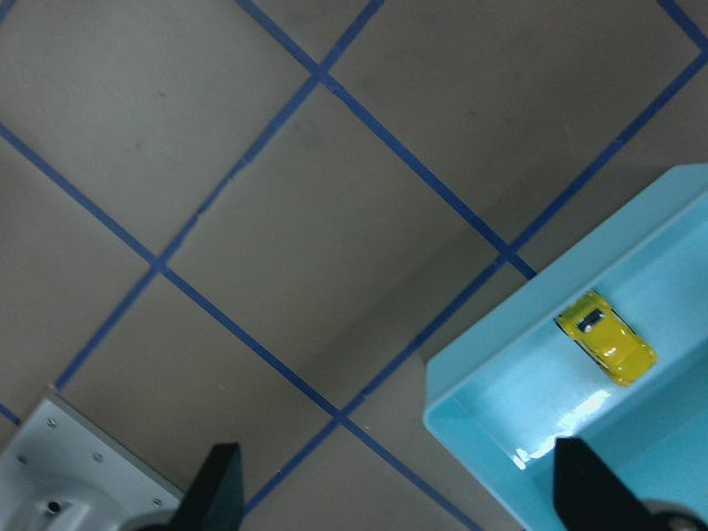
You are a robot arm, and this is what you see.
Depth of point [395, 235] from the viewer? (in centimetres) 48.6 cm
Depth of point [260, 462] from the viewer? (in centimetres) 55.3 cm
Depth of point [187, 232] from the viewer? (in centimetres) 49.6 cm
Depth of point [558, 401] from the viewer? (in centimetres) 51.5 cm
